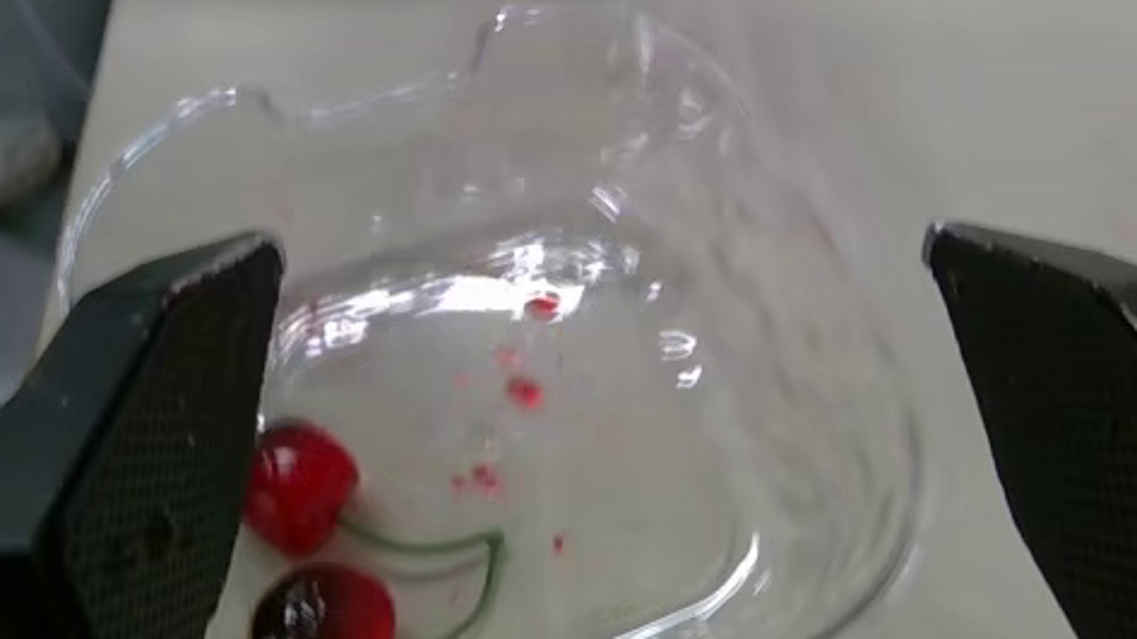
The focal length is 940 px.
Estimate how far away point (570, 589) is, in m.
0.229
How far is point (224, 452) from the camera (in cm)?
8.0
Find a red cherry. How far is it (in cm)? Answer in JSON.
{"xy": [301, 467], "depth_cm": 22.1}
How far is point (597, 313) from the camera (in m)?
0.269
